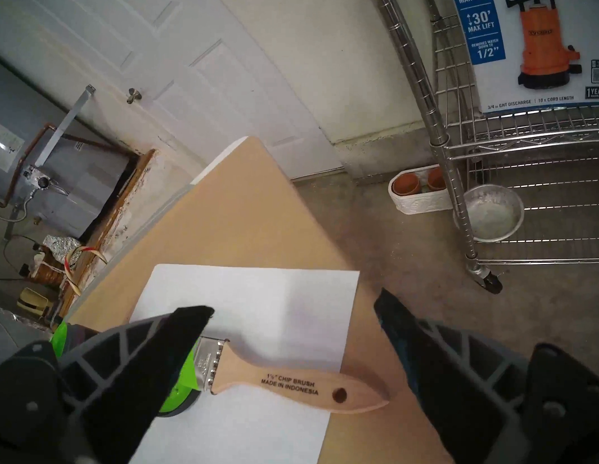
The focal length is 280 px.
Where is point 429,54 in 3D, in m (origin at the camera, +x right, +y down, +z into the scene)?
(0.376, -0.513, 0.724)

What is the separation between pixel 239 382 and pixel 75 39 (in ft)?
5.252

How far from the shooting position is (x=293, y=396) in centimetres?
14.8

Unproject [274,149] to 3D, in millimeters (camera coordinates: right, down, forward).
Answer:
(-127, -425, 1380)

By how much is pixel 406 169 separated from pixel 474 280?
1.764 feet

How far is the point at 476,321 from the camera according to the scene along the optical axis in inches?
29.17

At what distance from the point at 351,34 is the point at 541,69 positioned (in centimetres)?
62.1

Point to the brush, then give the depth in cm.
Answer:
(297, 383), 15.1 cm

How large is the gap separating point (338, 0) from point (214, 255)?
2.586 feet

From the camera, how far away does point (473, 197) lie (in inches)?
29.01

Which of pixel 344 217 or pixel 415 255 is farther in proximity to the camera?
pixel 344 217

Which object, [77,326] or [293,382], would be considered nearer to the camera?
[293,382]

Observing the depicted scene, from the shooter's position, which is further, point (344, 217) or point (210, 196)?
point (344, 217)

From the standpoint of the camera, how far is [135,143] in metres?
1.590

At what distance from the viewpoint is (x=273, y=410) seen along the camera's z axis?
15.1 cm

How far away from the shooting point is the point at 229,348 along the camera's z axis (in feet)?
0.614

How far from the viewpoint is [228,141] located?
4.660 ft

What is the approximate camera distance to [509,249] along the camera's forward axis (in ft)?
2.489
